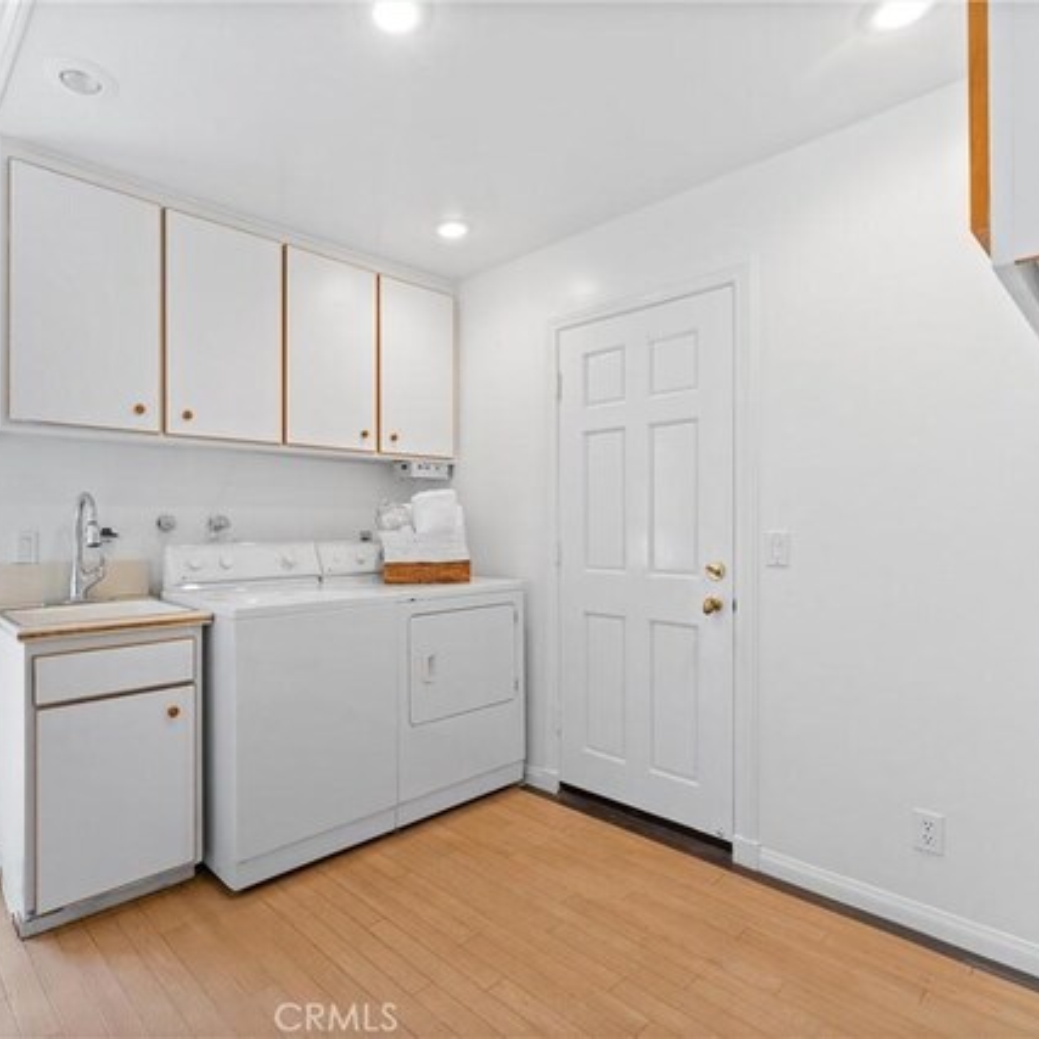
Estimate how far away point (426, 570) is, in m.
2.928
